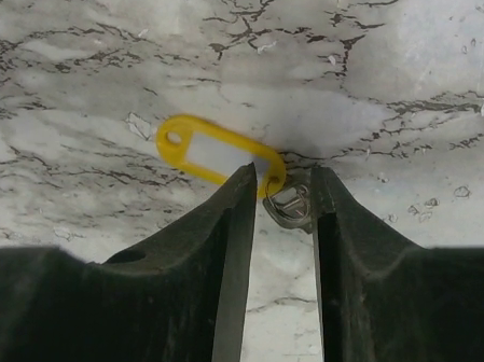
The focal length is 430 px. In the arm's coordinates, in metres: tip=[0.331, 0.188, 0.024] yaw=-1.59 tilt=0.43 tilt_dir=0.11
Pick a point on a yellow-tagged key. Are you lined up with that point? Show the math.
Yellow-tagged key: pixel (215, 152)
Spot straight below the gripper: (284, 163)
Gap right in the image ≈ -0.025 m
Gap up in the image ≈ 0.004 m
Image right, in the arm's axes = (cos(yaw), sin(yaw)) = (cos(-1.59), sin(-1.59)) = (-0.019, -1.000)
Image up, in the arm's axes = (-sin(yaw), cos(yaw)) = (1.000, -0.019)
Move = gap right × image right + gap up × image up = -0.025 × (-0.019, -1.000) + 0.004 × (1.000, -0.019) = (0.004, 0.025) m
Goal = tip + move = (0.331, 0.188) + (0.004, 0.025) = (0.335, 0.213) m
Length of the move = √(0.004² + 0.025²) = 0.025 m
Lined up (within 0.02 m)? 0.025 ≥ 0.02, so no
